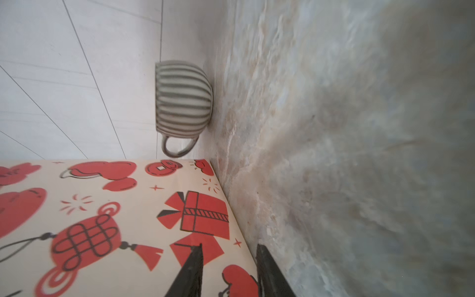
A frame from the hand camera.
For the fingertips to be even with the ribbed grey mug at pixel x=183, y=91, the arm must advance 6in.
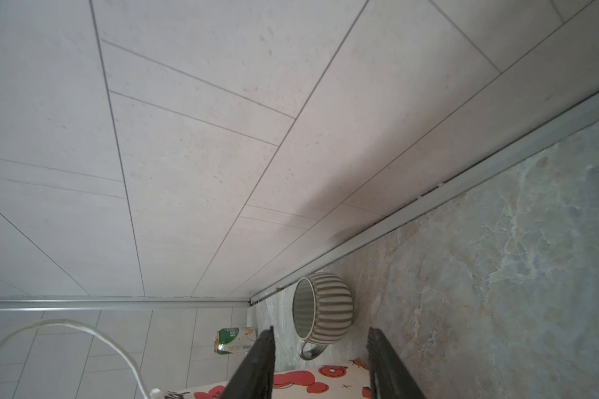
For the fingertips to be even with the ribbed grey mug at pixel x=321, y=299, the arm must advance 7in.
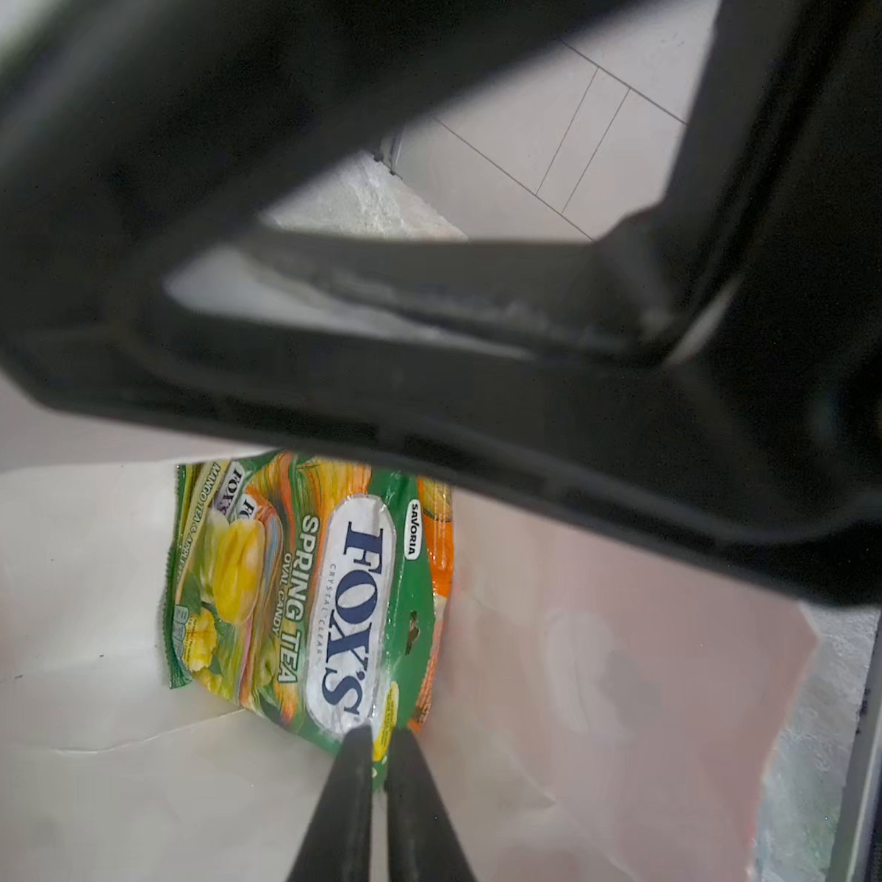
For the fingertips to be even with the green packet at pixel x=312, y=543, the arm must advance 5in.
